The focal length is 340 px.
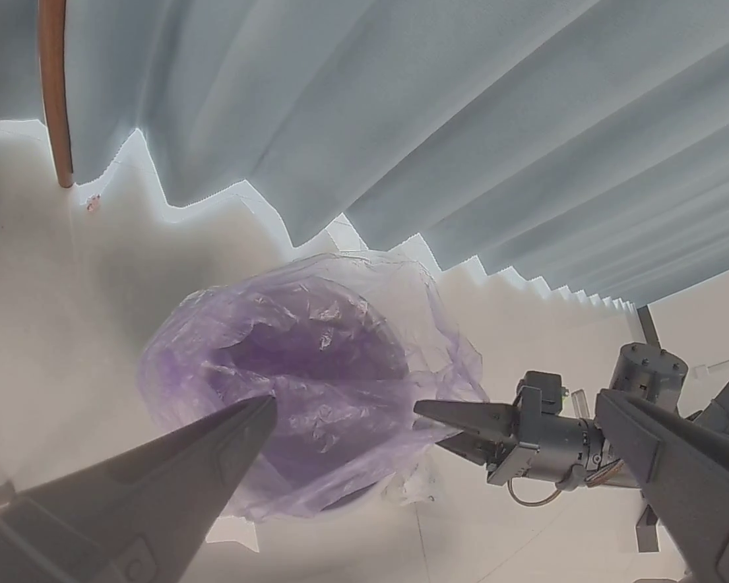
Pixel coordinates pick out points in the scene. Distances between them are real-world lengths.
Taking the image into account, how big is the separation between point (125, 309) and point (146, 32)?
36.1cm

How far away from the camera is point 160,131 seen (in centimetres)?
42.9

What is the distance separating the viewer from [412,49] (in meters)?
0.29

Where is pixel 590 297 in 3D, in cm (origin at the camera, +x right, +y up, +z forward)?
(107.3, -6.3, 141.8)

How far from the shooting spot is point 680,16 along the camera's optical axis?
0.19 metres

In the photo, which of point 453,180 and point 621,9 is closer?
point 621,9

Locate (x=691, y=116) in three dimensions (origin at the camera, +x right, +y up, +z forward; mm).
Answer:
(499, 254, 326)

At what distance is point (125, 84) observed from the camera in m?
0.36

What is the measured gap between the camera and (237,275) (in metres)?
0.56

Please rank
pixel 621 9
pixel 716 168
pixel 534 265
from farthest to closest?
pixel 534 265, pixel 716 168, pixel 621 9

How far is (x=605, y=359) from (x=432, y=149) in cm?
140.5

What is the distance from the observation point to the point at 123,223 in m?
0.47

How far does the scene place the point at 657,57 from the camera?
0.23 m

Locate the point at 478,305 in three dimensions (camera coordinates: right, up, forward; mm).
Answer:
(306, -41, 894)

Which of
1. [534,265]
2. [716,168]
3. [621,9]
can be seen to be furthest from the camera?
[534,265]

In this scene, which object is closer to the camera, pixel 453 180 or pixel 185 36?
pixel 185 36

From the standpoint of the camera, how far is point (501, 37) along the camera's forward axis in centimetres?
24.0

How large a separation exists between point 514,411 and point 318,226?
40.7 centimetres

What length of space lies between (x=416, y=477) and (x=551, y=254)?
691 millimetres

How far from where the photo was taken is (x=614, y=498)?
1009 millimetres

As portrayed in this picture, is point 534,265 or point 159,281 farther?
point 534,265

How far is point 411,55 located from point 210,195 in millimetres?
390

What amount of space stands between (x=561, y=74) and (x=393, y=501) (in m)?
0.71
